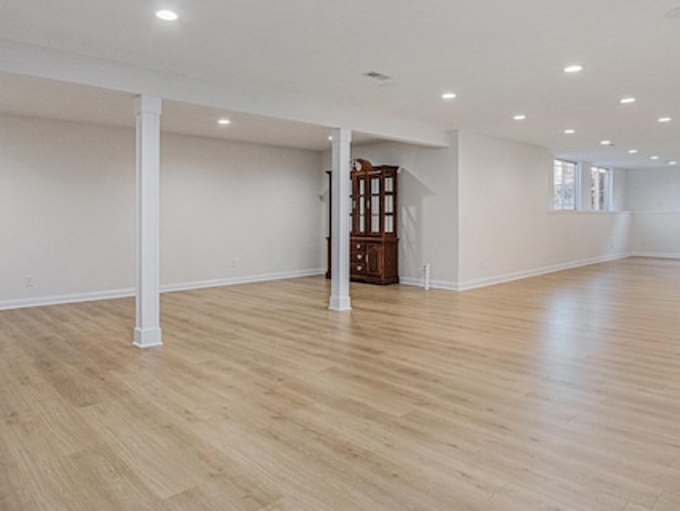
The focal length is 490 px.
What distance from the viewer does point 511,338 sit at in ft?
16.5

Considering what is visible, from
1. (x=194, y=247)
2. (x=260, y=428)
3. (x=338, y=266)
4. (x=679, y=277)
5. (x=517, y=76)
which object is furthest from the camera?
(x=679, y=277)

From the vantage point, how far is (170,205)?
25.3 ft

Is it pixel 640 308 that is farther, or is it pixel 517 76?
pixel 640 308

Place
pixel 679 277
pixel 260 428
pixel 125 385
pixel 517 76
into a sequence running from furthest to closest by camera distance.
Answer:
pixel 679 277
pixel 517 76
pixel 125 385
pixel 260 428

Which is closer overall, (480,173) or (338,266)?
(338,266)

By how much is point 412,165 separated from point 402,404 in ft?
19.6

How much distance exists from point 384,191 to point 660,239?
34.2 ft

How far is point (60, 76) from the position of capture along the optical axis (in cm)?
400

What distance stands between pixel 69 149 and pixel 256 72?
11.5 ft

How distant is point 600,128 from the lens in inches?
315

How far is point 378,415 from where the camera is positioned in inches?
122

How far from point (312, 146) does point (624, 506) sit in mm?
7856

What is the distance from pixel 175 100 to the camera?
4.75 m

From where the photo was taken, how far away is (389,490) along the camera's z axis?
7.49ft

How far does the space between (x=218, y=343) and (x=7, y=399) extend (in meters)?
1.82

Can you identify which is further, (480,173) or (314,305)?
(480,173)

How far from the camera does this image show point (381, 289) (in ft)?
27.1

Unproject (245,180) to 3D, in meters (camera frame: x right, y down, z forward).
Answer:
(-1.70, -1.36, 8.70)

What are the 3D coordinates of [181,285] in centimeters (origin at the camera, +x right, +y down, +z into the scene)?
(-258, 48, 795)

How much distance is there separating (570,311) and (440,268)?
233 cm

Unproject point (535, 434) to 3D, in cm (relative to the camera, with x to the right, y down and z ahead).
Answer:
(109, 99, 287)

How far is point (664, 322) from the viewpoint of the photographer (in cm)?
588
